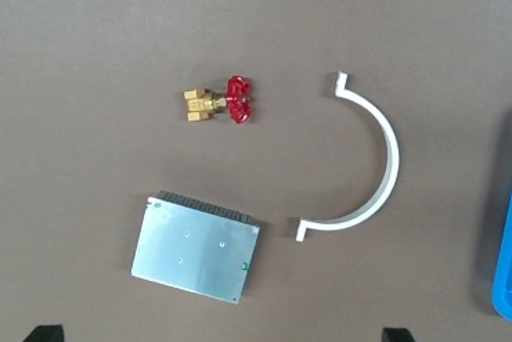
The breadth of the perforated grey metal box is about 5 inches.
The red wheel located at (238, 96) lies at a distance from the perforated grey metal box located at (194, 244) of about 7 inches.
